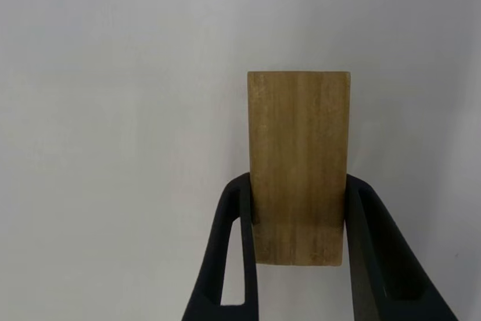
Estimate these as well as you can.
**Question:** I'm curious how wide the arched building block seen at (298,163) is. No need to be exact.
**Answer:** 3 centimeters

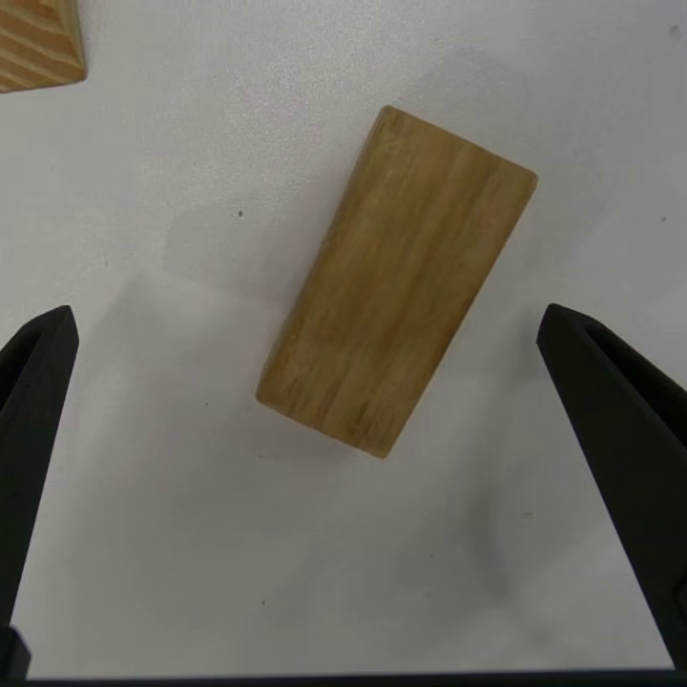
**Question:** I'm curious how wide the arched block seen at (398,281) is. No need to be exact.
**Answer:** 3 centimeters

